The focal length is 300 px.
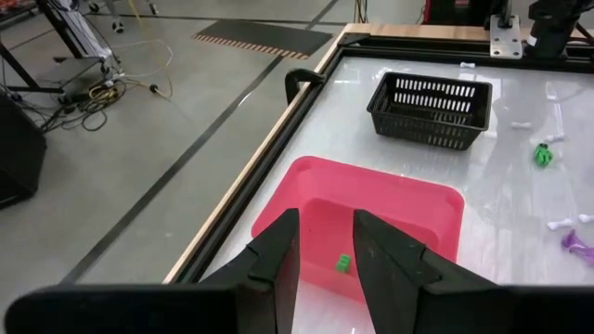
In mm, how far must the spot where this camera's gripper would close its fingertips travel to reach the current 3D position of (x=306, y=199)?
278

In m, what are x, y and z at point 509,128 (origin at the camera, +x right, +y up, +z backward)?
(0.306, 0.060, -0.435)

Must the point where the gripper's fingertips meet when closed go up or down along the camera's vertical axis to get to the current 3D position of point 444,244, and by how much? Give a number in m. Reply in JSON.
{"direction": "down", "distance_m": 0.059}

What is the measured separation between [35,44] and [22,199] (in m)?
2.672

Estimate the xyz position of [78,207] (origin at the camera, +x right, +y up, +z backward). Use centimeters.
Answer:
(-123.6, -21.0, -166.2)

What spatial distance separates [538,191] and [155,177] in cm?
178.6

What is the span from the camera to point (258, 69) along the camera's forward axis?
2.459 meters

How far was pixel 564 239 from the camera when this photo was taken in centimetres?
31.1

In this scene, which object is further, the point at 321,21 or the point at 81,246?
the point at 321,21

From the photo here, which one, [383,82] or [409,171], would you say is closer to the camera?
[409,171]

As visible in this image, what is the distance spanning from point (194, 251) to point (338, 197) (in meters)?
0.184

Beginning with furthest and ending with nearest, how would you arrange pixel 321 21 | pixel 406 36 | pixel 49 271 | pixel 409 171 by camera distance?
pixel 321 21
pixel 49 271
pixel 406 36
pixel 409 171

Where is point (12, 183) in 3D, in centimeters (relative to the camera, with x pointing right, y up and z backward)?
(-159.9, -7.5, -165.7)

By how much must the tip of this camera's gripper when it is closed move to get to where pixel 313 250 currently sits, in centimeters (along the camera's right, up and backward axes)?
(0.5, -7.4, -23.4)

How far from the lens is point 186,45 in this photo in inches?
118.35

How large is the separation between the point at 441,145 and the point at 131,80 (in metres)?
2.887

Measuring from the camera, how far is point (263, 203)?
405 mm

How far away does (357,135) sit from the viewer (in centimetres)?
47.1

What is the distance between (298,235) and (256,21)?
137.70 inches

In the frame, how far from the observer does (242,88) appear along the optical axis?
7.493 ft

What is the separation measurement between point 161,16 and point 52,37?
4.062ft

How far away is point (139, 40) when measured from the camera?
329.5cm

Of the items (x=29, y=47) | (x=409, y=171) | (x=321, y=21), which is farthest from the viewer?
(x=29, y=47)

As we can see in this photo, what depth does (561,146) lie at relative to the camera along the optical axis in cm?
39.9

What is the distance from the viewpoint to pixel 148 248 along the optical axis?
1.408m

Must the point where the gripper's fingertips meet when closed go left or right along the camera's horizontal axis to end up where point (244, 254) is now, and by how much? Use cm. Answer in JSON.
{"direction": "left", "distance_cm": 2.3}

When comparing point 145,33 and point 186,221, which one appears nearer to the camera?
point 186,221
